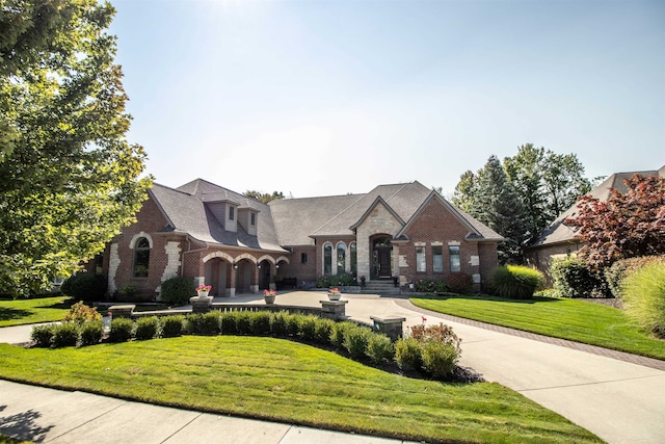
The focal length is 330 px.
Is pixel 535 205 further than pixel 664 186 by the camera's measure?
Yes

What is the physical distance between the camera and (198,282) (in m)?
17.8

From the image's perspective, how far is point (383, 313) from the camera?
44.5 ft

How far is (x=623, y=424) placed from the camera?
441 cm

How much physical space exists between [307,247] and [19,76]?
866 inches

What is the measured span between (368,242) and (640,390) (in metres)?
18.9

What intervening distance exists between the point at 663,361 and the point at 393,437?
22.7 feet

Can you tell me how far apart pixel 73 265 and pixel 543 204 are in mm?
46266

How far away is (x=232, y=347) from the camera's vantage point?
8.50 metres

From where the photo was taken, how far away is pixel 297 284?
26672mm

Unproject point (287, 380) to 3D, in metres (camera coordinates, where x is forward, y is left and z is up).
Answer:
(6.00, 0.83, -2.89)

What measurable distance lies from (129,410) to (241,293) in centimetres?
1803

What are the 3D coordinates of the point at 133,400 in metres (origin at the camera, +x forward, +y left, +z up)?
(5.33, 3.23, -2.91)

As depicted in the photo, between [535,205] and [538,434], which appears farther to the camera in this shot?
[535,205]

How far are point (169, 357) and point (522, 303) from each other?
15.4 m

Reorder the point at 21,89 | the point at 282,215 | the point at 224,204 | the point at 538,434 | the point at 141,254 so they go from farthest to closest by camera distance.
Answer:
1. the point at 282,215
2. the point at 224,204
3. the point at 141,254
4. the point at 21,89
5. the point at 538,434

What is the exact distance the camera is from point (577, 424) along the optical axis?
14.4 ft

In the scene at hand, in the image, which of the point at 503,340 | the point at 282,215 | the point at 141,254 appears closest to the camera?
the point at 503,340

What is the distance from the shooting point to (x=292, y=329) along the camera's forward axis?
975cm

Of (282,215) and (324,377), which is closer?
(324,377)

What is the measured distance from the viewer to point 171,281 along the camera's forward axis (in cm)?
1730

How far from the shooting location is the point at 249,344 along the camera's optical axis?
28.8 feet

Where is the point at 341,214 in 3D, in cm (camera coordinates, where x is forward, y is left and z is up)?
(2773, -75, 61)
